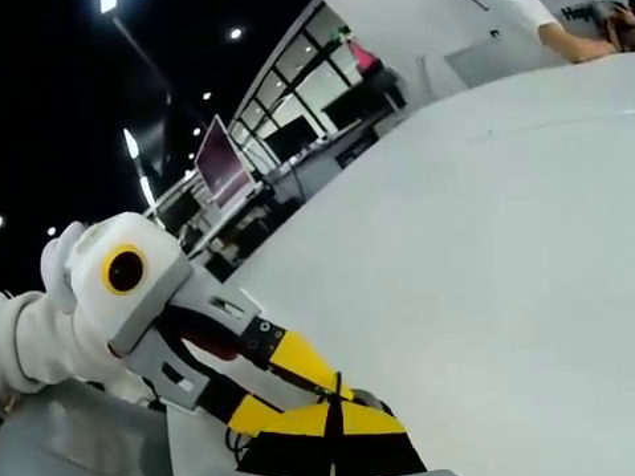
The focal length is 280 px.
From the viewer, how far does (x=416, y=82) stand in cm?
199.7

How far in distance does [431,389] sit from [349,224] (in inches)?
11.51

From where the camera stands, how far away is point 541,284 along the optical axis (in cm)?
12.0

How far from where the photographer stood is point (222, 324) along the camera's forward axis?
0.150 m

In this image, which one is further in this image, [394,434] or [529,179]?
[529,179]

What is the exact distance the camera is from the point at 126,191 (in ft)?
13.196

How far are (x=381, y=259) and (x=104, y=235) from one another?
22.8 centimetres

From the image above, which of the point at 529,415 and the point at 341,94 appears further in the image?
the point at 341,94

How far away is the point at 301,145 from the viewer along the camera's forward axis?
2.788 meters

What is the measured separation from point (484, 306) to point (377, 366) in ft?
0.247

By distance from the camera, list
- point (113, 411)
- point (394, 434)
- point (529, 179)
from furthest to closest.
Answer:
point (113, 411)
point (529, 179)
point (394, 434)

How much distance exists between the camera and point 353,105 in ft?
10.280

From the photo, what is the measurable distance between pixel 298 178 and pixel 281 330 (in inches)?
90.95

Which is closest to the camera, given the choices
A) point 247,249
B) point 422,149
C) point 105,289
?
point 105,289

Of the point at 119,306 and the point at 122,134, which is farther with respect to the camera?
the point at 122,134

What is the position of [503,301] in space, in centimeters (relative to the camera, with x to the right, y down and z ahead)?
(10.7, 3.4, 13.3)

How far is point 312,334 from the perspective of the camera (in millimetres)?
230

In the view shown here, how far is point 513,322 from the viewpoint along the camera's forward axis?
0.383 ft

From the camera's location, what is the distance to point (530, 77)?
49.7cm

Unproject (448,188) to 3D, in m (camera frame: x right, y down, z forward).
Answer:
(0.147, -0.058, 0.290)

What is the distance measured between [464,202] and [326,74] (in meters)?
3.780

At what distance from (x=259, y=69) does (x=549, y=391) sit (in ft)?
15.132

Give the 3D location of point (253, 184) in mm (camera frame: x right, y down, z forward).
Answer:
(-170, -143, 730)
